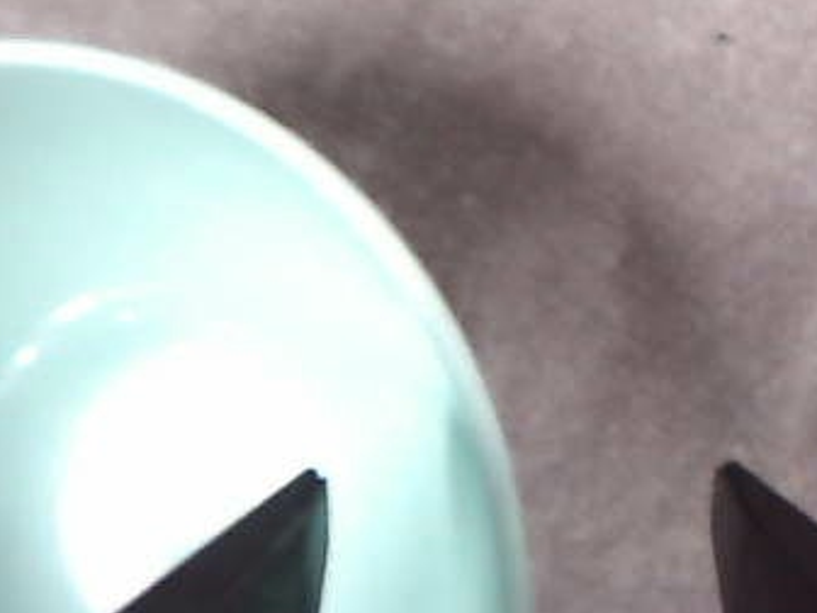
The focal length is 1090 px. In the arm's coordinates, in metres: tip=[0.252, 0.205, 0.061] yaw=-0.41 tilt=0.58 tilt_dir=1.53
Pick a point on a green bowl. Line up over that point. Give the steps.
Green bowl: pixel (54, 305)
Spot straight below the gripper: (527, 502)
Gap right in the image ≈ -0.077 m
Gap up in the image ≈ 0.027 m
Image right, in the arm's axes = (cos(yaw), sin(yaw)) = (cos(-0.41), sin(-0.41)) = (0.917, -0.399)
Image up, in the arm's axes = (-sin(yaw), cos(yaw)) = (0.399, 0.917)
Move = gap right × image right + gap up × image up = -0.077 × (0.917, -0.399) + 0.027 × (0.399, 0.917) = (-0.060, 0.055) m
Goal = tip + move = (0.252, 0.205) + (-0.060, 0.055) = (0.192, 0.260) m
Length of the move = √((-0.060)² + 0.055²) = 0.081 m
Lined up before moving (within 0.02 m)? 0.081 ≥ 0.02, so no
